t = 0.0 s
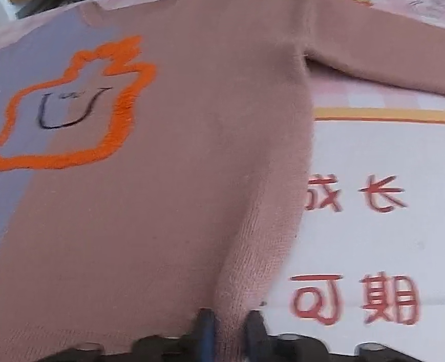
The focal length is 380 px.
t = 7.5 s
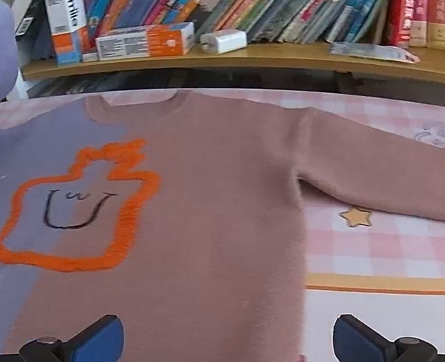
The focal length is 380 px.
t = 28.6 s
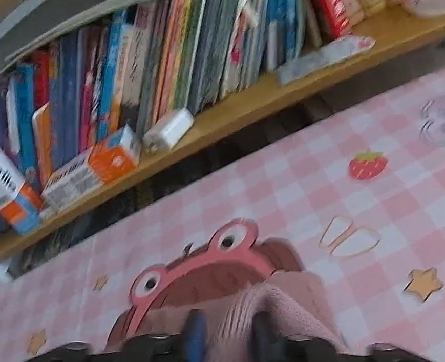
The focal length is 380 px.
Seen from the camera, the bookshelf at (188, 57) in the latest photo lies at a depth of 47.2 centimeters.
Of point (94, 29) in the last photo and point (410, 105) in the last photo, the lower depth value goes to point (410, 105) in the last photo.
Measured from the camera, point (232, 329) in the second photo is 20.5 centimeters away.
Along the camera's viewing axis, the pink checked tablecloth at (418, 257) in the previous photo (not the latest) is 24.5 centimeters out.
